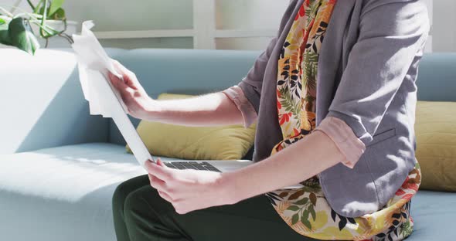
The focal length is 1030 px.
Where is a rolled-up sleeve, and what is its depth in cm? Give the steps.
Location: (343, 140)
Endpoints: (325, 118), (359, 159)
Size in the image = √((359 - 325)² + (159 - 118)²) = 53 px
Real size ≈ 8.0 cm
Depth = focal length · real size / size in the image = 1030 · 8.0 / 53 = 155.5 cm
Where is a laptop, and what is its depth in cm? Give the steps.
Location: (117, 107)
Endpoints: (73, 47), (292, 188)
Size in the image = √((292 - 73)² + (188 - 47)²) = 260 px
Real size ≈ 41.8 cm
Depth = focal length · real size / size in the image = 1030 · 41.8 / 260 = 165.6 cm
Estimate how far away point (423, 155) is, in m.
2.236
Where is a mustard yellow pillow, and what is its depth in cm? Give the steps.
Location: (195, 140)
Endpoints: (138, 132), (253, 144)
Size in the image = √((253 - 138)² + (144 - 132)²) = 116 px
Real size ≈ 29.8 cm
Depth = focal length · real size / size in the image = 1030 · 29.8 / 116 = 264.6 cm
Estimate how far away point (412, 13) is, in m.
1.598
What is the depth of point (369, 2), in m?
1.598
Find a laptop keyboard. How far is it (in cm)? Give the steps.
Location: (192, 165)
Endpoints: (165, 163), (221, 171)
Size in the image = √((221 - 165)² + (171 - 163)²) = 57 px
Real size ≈ 10.2 cm
Depth = focal length · real size / size in the image = 1030 · 10.2 / 57 = 184.3 cm
